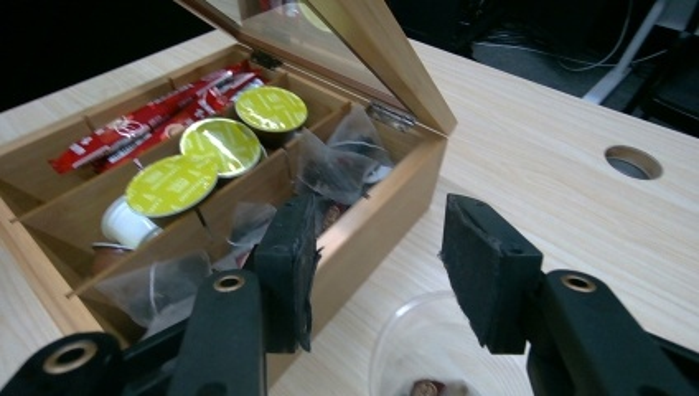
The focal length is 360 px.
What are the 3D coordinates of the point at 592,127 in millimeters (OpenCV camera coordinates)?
(264, -75, 385)

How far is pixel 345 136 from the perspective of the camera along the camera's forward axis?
0.254 metres

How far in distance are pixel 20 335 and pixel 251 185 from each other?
17.7 centimetres

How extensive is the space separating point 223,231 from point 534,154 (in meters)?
0.300

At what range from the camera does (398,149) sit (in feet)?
0.864

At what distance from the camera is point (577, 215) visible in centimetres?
30.2

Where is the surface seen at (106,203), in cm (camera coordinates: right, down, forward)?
(-15.7, 0.4, 23.0)

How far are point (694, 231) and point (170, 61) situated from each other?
583 millimetres

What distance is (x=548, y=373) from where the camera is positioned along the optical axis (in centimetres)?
6.4

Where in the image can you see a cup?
[429,350]

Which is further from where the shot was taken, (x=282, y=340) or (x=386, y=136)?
(x=386, y=136)

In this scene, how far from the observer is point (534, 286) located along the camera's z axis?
7.0 cm

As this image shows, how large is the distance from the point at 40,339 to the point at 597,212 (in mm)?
424

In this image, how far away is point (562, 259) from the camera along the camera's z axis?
0.890ft

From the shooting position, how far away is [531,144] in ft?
1.194

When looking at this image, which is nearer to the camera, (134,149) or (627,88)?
(134,149)

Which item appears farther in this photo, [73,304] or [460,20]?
[460,20]

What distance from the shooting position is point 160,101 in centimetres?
26.4
